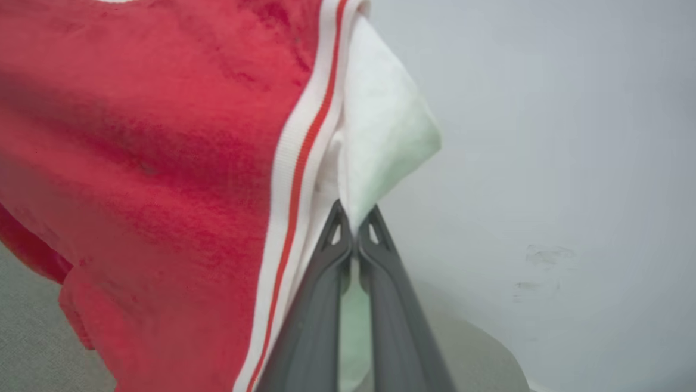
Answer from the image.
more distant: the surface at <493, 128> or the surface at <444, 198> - the surface at <444, 198>
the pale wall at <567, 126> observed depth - 46.9 centimeters
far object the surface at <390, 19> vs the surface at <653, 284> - the surface at <653, 284>
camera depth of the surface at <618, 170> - 47.5 centimeters
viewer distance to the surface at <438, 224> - 62.9 centimeters
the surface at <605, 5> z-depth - 38.2 centimeters
